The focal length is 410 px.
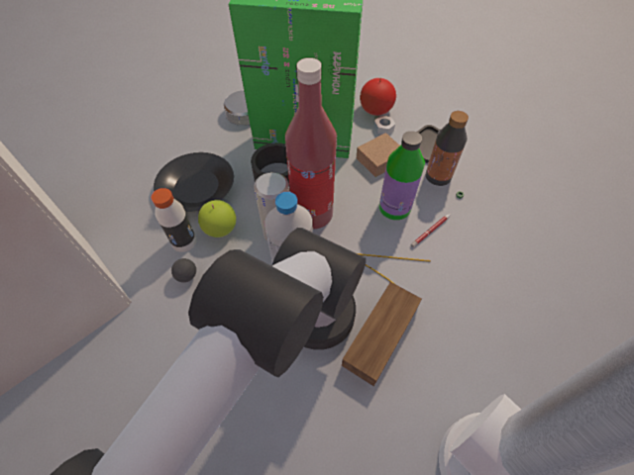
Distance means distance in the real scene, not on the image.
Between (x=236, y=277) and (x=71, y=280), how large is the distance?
30.9 cm

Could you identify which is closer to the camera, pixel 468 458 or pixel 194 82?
pixel 468 458

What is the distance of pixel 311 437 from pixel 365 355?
0.424 ft

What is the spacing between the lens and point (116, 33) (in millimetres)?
1105

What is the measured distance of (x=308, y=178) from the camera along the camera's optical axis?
62.2 cm

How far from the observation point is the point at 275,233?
22.75 inches

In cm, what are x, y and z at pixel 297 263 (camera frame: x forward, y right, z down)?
(43.9, -2.1, 2.8)

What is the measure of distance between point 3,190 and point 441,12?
1.17 m

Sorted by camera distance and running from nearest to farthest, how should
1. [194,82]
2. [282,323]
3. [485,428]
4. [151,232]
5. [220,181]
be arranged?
[282,323] < [485,428] < [151,232] < [220,181] < [194,82]

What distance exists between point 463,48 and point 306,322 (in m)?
0.97

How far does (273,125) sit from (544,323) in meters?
0.58

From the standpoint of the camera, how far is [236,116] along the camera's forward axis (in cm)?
86.6

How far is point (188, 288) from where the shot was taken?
26.29 inches

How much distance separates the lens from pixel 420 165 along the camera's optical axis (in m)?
0.65

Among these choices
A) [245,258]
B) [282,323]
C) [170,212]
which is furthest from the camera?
[170,212]

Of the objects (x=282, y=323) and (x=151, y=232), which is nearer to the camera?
(x=282, y=323)

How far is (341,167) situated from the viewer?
32.22 inches

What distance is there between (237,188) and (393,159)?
31.3 cm

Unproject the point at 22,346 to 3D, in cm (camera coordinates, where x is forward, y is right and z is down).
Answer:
(54.6, -39.7, 14.7)

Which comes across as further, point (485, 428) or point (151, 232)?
point (151, 232)

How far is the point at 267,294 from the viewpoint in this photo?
34.9 cm

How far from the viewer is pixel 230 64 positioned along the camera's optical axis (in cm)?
101.9

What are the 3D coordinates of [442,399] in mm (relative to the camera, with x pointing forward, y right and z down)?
(568, 176, 227)
